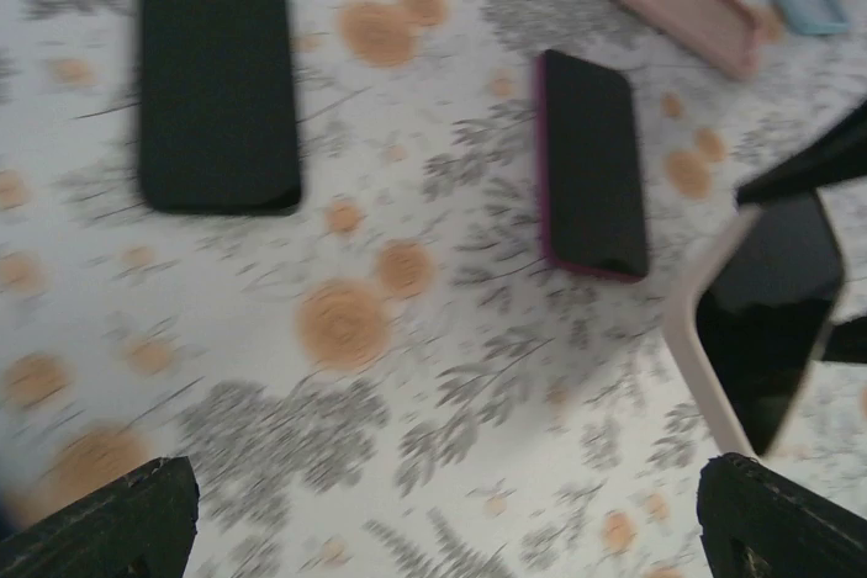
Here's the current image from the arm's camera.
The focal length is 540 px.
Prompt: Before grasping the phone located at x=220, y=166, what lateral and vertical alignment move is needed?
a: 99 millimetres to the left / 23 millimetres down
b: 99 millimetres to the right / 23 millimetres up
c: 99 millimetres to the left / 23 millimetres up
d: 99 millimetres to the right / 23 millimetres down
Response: c

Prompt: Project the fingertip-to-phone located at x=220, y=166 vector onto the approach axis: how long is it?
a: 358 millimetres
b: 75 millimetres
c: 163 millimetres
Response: c

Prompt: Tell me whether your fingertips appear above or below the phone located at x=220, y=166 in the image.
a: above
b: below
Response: b

